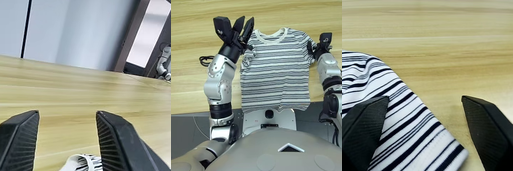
<question>depth from camera for the spot at pixel (43, 156)</question>
<answer>~311 millimetres</answer>
<question>What distance separates the spot at pixel (110, 117) from the collar @ (71, 167)?</question>
<answer>~262 millimetres</answer>
<question>How far from the spot at pixel (66, 158) is the spot at pixel (14, 140)?</question>
<answer>~290 millimetres</answer>
<question>Depth estimate for the collar @ (71, 167), please.</question>
<answer>~300 millimetres</answer>
<question>I'm trying to figure out how much farther back the spot at pixel (95, 170) is than the spot at pixel (110, 117). Any idea?</question>
<answer>~231 millimetres</answer>
<question>Which object, the spot at pixel (0, 145) or the spot at pixel (66, 158), has more distance to the camera?</question>
<answer>the spot at pixel (66, 158)</answer>
<question>Next, the distance between the spot at pixel (43, 156) and the spot at pixel (148, 149).</question>
<answer>~292 millimetres</answer>
